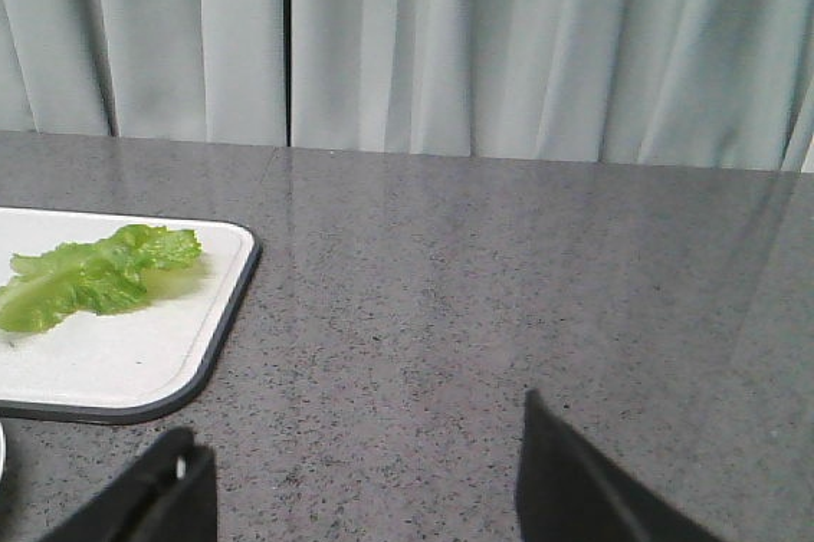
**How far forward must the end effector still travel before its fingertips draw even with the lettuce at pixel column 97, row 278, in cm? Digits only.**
36

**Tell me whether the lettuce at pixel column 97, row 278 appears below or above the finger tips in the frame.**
above

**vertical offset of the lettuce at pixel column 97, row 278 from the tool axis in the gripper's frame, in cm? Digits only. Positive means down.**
10

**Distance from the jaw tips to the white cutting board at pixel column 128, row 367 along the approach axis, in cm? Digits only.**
28

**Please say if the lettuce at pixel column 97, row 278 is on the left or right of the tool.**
left

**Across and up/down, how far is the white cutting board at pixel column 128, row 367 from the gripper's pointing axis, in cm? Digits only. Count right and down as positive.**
[-14, 13]

